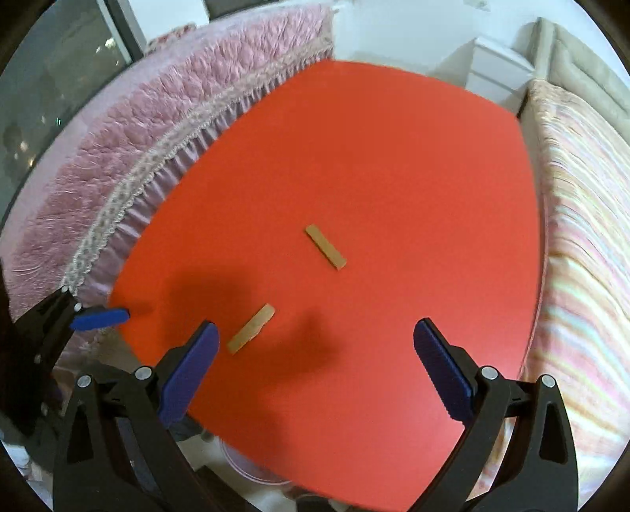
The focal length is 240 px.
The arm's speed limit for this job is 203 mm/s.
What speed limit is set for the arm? 203 mm/s
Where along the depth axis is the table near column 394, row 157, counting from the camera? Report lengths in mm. Estimated at 305 millimetres.
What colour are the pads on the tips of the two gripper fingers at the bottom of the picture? The pads are dark blue-purple.
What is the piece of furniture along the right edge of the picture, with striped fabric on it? A bed or sofa with a striped cover
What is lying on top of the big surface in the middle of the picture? Two small, flat tan strips are lying on the surface.
